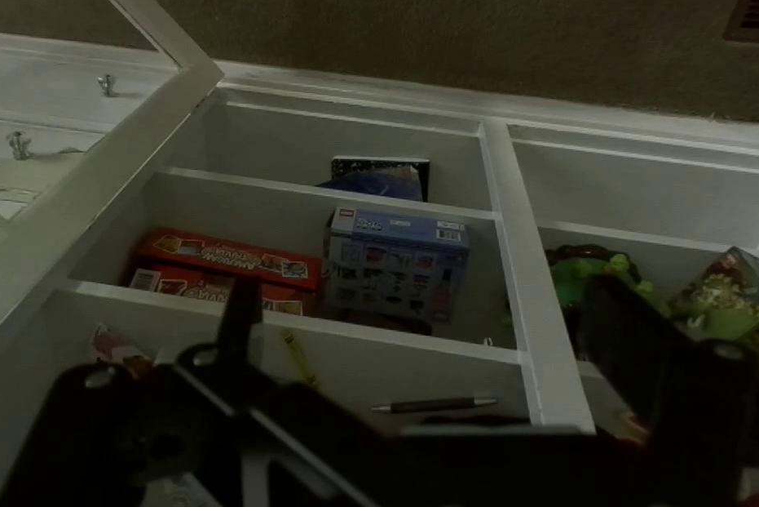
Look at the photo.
Operator: How about the blue box, does it exceed 30 cm across?
Robot: no
Operator: please estimate depth for the blue box
Give it in cm.
Robot: 84.0
